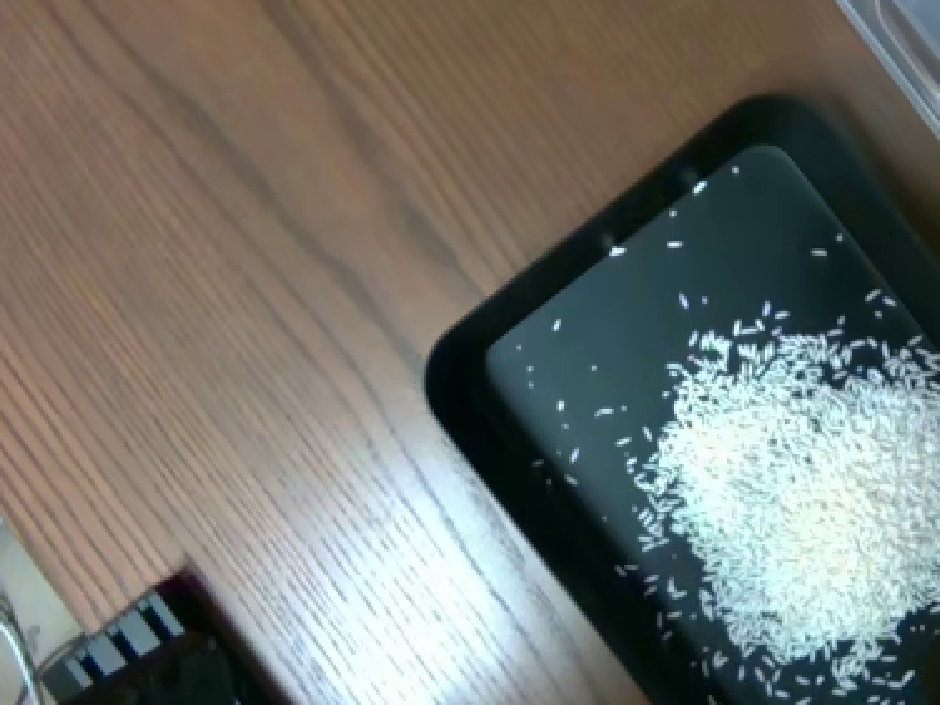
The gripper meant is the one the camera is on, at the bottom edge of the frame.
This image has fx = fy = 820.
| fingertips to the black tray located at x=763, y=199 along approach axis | 271 millimetres. |
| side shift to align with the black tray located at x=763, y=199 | Right: 80 millimetres. |
